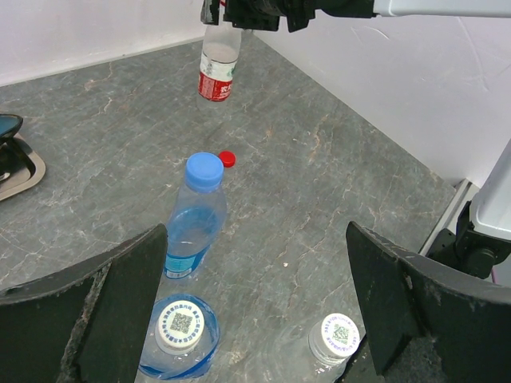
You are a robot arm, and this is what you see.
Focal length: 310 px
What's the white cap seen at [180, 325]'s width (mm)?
29 mm
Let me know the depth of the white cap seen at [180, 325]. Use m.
0.197 m
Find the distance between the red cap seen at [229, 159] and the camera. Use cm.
56.5 cm
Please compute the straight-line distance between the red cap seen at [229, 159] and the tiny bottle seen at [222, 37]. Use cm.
20.4 cm
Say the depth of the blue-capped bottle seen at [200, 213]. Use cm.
29.0 cm
